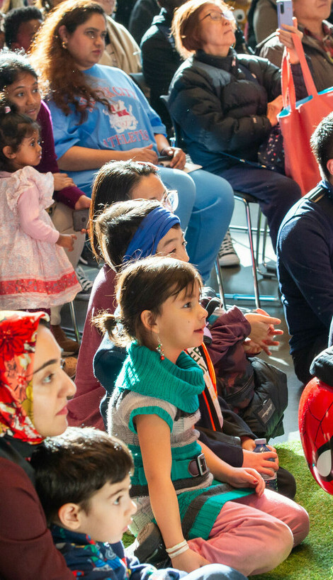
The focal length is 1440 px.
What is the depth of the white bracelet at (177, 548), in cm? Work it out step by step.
Opposite edges: (167, 554), (188, 544)
True size ≈ 5.1 cm
Apparent size = √((188 − 167)² + (554 − 544)²) = 23 px
Distance = focal length × true size ÷ apparent size = 1440 × 5.1 ÷ 23 = 319.3 cm
